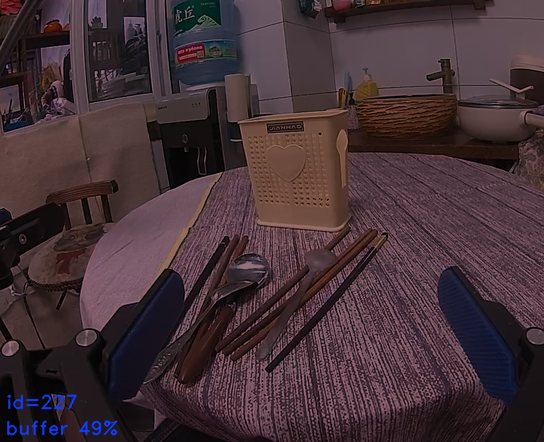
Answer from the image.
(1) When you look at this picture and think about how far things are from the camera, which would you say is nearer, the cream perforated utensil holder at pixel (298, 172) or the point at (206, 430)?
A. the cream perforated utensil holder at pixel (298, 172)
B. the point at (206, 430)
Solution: B
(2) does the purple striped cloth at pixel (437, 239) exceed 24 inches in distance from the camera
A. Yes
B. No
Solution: B
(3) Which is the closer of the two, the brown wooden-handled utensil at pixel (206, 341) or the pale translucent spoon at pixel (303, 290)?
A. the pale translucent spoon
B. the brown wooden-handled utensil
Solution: B
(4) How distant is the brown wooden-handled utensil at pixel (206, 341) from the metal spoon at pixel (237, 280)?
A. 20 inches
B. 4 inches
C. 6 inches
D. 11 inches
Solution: B
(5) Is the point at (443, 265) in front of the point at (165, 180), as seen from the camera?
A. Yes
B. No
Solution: A
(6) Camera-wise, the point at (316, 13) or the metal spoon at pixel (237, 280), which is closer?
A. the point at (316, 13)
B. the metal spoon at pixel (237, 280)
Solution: B
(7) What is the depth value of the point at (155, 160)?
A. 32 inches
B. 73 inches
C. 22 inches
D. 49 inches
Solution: D
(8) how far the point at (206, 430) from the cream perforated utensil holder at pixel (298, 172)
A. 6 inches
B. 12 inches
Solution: B
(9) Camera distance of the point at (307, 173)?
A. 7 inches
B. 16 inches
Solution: B
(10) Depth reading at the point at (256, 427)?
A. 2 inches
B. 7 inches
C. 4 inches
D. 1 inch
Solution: B
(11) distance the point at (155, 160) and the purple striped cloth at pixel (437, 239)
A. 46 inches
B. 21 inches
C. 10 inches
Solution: A
